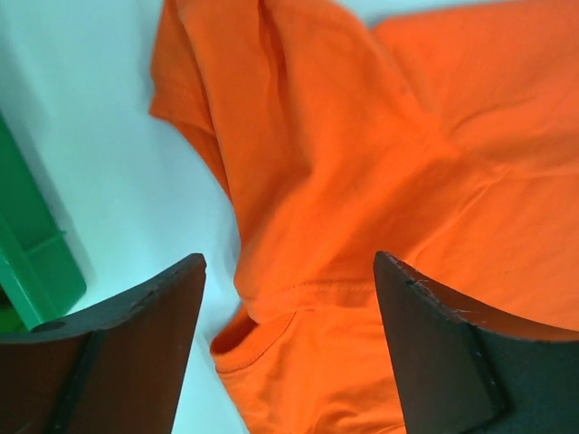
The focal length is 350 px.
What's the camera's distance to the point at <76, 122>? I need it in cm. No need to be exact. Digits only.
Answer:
22
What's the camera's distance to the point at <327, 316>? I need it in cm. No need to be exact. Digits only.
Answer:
25
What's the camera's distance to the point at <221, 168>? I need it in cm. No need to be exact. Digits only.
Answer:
22
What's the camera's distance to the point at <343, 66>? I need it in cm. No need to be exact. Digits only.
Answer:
18
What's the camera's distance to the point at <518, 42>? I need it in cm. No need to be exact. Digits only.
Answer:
20
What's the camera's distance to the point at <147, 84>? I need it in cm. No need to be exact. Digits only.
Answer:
21
